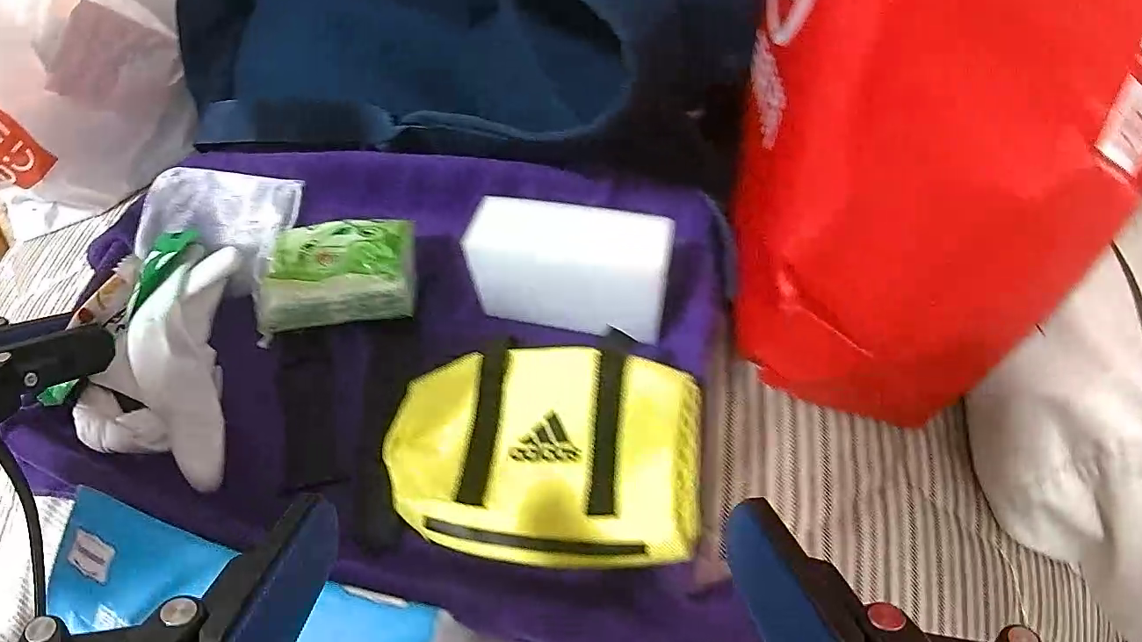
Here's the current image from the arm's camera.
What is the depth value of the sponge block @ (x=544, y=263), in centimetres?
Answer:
about 20.9 cm
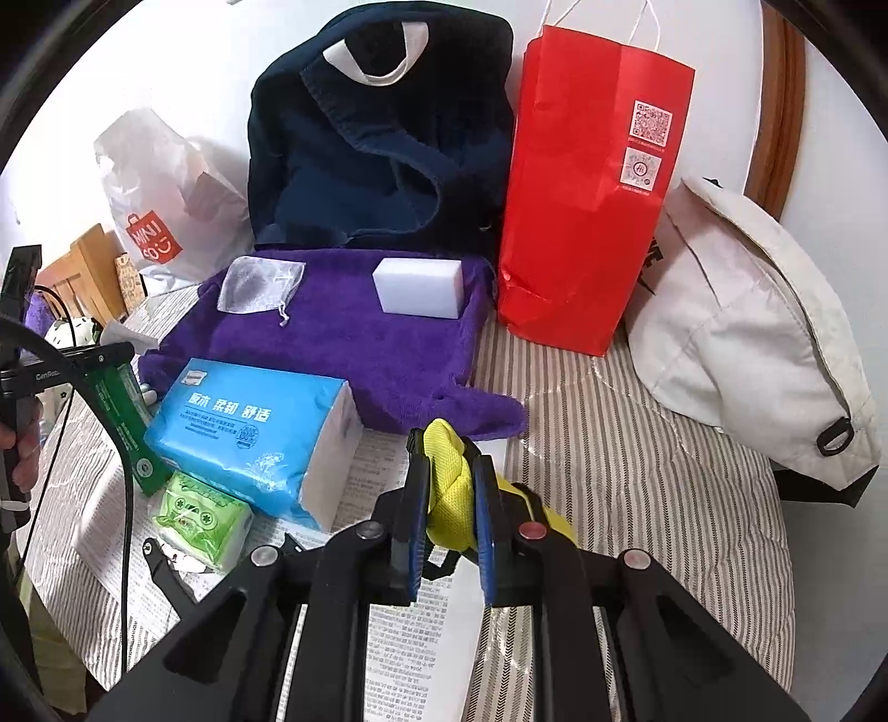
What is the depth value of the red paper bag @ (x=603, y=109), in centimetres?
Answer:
about 15.8 cm
